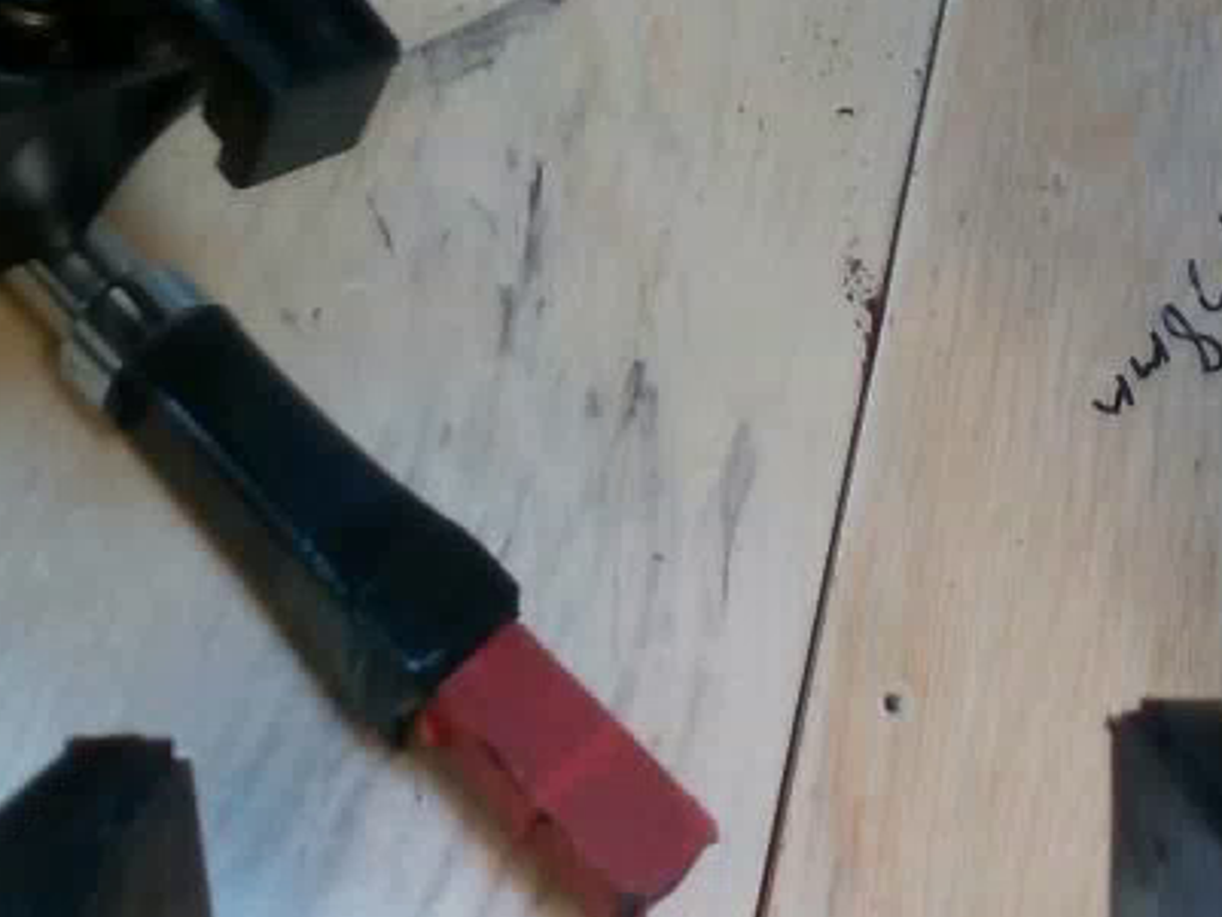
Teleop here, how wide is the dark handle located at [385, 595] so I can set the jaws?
26 millimetres
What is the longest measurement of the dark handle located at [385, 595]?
71 millimetres
